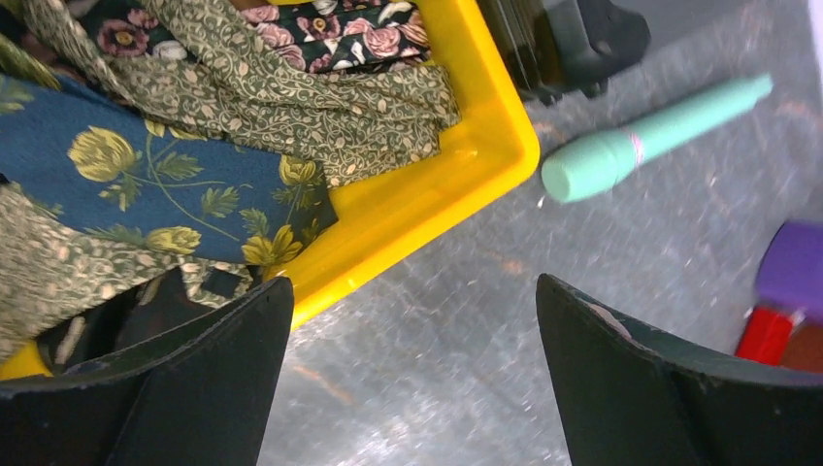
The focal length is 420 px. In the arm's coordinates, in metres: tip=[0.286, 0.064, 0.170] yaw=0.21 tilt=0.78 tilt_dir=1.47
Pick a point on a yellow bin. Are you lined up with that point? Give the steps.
Yellow bin: pixel (398, 208)
Going straight down, the gripper lands at: (351, 232)
Gap right in the picture ≈ 0.031 m
Gap up in the picture ≈ 0.016 m
Picture right, in the arm's axes = (cos(yaw), sin(yaw)) = (cos(0.21), sin(0.21)) = (0.978, 0.208)
Picture up, in the arm's axes = (-sin(yaw), cos(yaw)) = (-0.208, 0.978)
Move = gap right × picture right + gap up × picture up = 0.031 × (0.978, 0.208) + 0.016 × (-0.208, 0.978) = (0.027, 0.022) m
New position = tip + move = (0.286, 0.064) + (0.027, 0.022) = (0.313, 0.086) m
Distance to move = √(0.027² + 0.022²) = 0.035 m
Lined up (within 0.02 m)? 0.035 ≥ 0.02, so no
